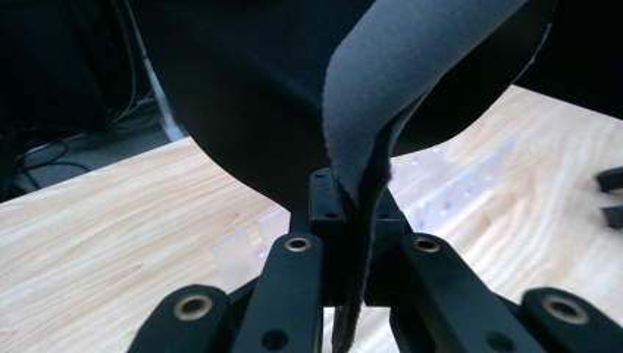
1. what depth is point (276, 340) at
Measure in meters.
Roughly 0.051 meters.
